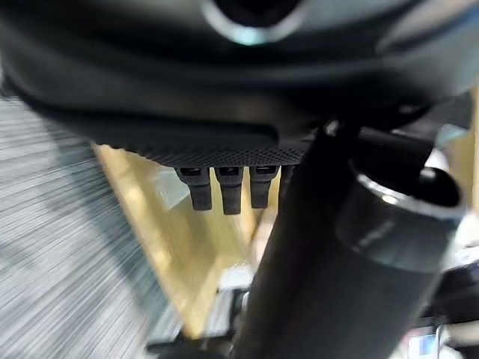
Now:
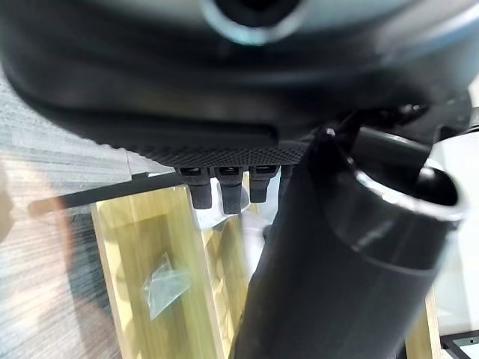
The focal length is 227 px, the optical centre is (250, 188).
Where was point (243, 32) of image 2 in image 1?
moved
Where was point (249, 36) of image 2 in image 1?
moved
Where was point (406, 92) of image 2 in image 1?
on the gripper
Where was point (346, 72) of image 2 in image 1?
on the gripper
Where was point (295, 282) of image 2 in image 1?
on the gripper
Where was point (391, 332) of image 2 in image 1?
on the gripper
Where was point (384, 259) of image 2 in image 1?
on the gripper
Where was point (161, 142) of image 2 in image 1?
on the gripper
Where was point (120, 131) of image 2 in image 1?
on the gripper
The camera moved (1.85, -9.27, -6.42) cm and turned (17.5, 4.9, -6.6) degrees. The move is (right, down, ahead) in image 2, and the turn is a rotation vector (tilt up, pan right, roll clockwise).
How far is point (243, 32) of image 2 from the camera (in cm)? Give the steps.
In image 1: it moved, so can't triangulate
Depth by eye ≈ 4.5 cm
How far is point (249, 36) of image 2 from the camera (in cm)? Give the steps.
In image 1: it moved, so can't triangulate
Depth by eye ≈ 4.5 cm
